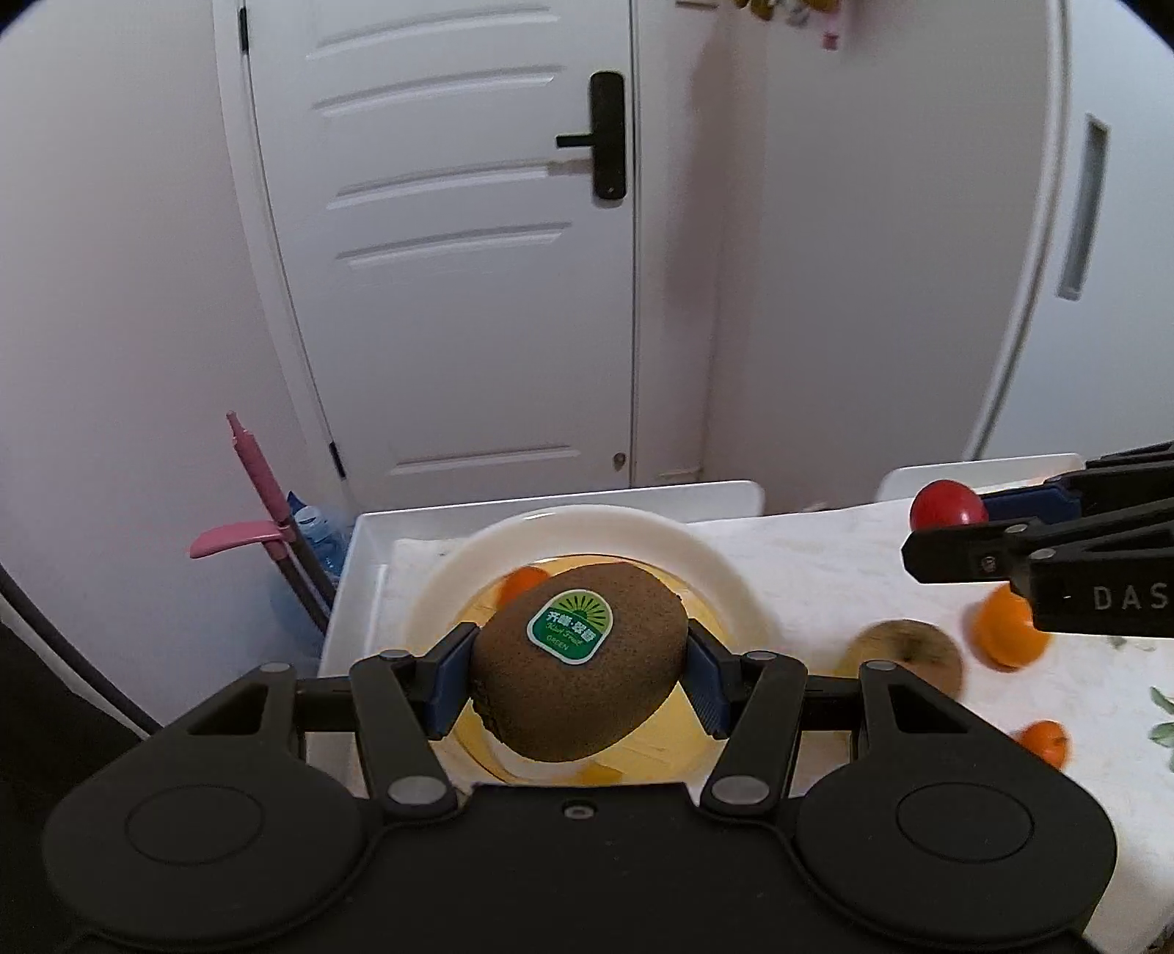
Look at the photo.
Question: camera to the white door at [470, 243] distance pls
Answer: 101.8cm from the camera.

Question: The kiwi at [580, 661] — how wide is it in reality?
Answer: My estimate is 5.8cm.

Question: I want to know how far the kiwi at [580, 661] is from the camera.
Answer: Roughly 12.0cm from the viewpoint.

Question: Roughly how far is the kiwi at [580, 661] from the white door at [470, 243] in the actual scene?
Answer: Roughly 109.1cm.

